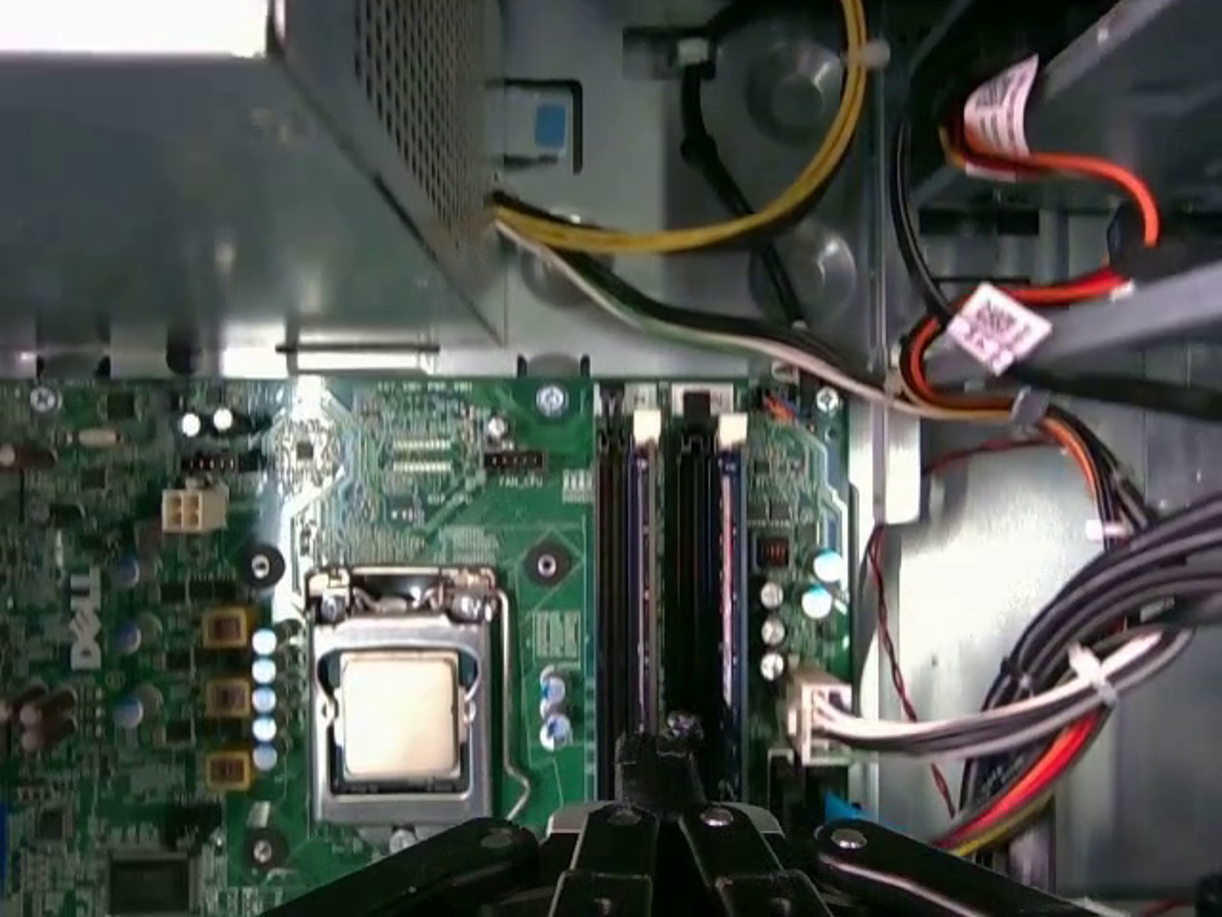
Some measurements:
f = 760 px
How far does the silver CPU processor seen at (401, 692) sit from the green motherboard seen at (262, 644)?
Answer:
approximately 37 millimetres
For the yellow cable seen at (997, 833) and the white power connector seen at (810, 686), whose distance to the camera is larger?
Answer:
the white power connector
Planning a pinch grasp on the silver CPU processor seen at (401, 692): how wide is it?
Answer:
approximately 46 millimetres
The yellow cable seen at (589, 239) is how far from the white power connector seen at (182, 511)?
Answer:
approximately 120 millimetres
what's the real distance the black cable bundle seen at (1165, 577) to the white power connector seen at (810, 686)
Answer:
approximately 76 millimetres
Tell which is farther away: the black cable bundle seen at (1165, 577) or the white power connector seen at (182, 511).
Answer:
the white power connector
